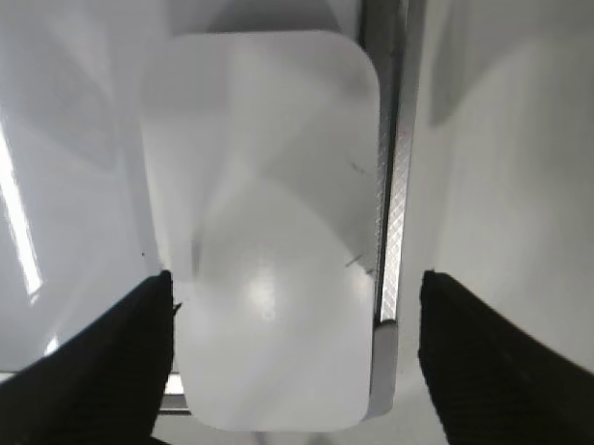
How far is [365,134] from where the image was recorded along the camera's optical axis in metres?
0.138

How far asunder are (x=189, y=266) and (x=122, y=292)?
0.203 ft

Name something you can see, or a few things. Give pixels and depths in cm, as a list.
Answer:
- eraser (263, 234): 15.1 cm

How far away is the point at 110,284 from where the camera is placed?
0.664 feet

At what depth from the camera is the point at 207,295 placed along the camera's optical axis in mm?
162

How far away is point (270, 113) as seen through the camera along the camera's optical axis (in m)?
0.138

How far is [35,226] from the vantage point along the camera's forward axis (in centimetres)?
19.2

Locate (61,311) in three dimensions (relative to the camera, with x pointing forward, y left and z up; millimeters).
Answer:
(210, 103, -39)

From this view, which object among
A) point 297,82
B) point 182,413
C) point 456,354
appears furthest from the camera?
point 182,413

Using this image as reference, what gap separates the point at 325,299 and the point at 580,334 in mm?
129

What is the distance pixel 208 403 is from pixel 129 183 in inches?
3.46

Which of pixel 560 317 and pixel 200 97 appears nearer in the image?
pixel 200 97

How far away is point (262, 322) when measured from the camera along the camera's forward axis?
165 mm

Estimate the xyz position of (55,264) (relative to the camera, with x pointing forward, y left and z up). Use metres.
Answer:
(0.199, 0.100, -0.018)

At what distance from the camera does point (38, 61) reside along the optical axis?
16.3 centimetres

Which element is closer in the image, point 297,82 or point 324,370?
point 297,82

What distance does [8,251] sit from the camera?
0.648 ft
